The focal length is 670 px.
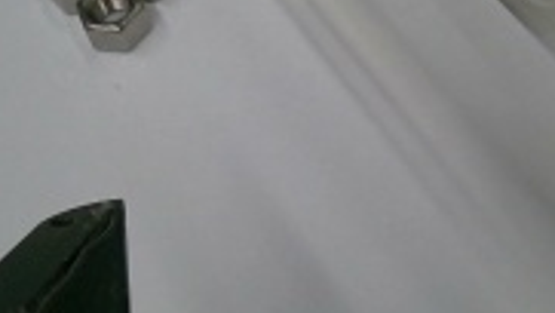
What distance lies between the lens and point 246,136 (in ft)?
0.69

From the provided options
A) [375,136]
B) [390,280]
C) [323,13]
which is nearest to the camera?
[390,280]

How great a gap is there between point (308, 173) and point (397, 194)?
1.09 inches

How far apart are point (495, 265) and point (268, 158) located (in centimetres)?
7.4

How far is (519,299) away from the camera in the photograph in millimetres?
181

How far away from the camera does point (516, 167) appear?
0.653 ft

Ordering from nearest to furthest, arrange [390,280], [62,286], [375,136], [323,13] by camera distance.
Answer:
[62,286]
[390,280]
[375,136]
[323,13]

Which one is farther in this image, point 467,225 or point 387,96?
point 387,96

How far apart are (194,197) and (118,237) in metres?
0.11

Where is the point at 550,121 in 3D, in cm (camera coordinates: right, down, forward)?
(8.5, -1.1, 20.5)

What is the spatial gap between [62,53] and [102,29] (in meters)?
0.02

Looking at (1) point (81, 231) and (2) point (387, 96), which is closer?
(1) point (81, 231)

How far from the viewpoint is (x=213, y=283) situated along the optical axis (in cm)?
19.1

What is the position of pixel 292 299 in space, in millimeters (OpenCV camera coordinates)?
(4, 40, 187)

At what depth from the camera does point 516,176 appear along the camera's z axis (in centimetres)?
19.8

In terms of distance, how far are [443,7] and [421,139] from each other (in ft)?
0.17

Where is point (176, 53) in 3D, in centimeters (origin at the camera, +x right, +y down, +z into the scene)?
(-3.4, -3.5, 22.9)

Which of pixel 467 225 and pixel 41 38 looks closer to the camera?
pixel 467 225

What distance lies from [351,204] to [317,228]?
1.3cm

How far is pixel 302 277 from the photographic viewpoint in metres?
0.19

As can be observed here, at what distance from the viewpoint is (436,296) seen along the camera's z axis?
0.18 metres

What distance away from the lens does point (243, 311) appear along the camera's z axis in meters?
0.19

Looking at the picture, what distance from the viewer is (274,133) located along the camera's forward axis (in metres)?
0.21
